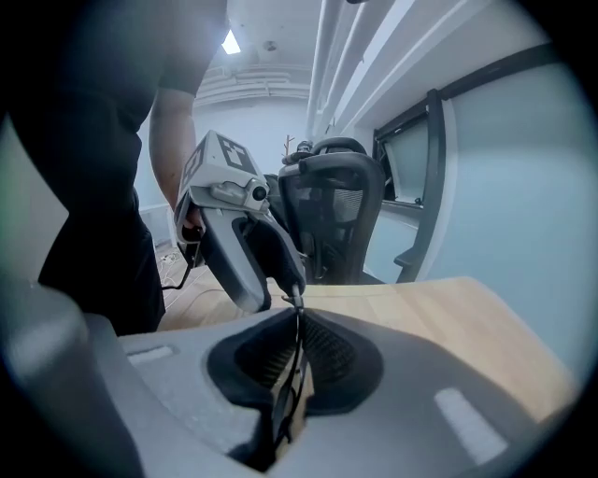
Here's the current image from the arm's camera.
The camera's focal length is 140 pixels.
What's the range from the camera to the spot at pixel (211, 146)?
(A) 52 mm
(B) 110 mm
B
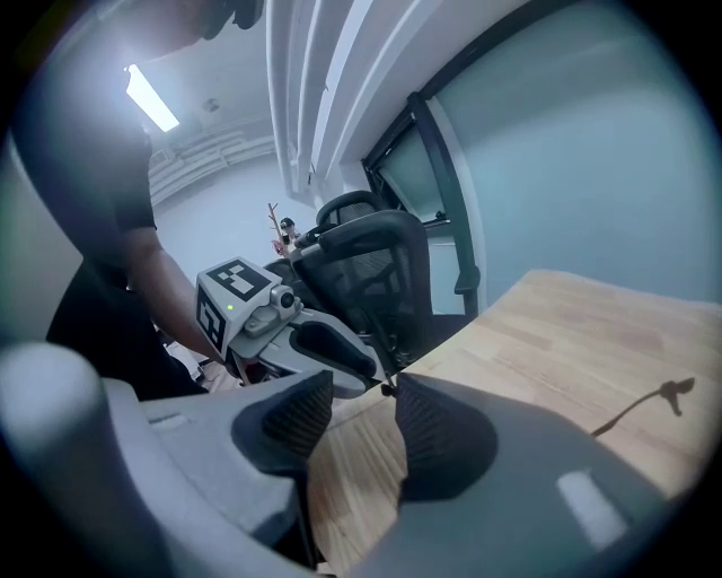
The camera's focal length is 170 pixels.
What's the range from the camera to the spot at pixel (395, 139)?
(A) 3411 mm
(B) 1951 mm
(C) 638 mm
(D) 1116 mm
D
